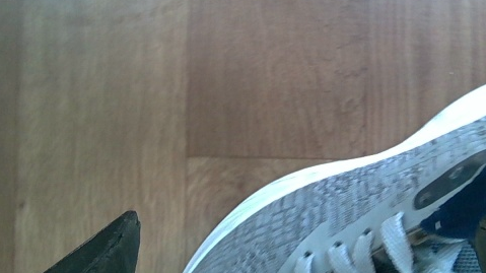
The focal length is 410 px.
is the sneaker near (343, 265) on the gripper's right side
yes
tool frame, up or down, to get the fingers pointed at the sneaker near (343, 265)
down
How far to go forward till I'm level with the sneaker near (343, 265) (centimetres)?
3.2 centimetres
